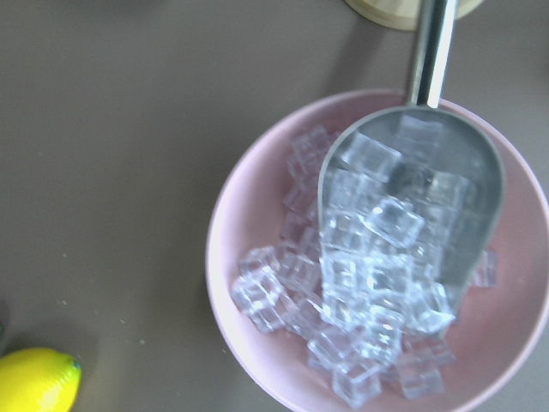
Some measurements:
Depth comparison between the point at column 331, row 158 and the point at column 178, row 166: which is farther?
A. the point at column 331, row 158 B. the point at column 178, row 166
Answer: B.
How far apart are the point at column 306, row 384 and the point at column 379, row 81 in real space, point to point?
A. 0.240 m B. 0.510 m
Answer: A.
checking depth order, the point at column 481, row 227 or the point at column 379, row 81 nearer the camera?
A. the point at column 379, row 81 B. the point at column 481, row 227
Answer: B.
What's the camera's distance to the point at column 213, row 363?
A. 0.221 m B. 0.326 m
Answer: B.
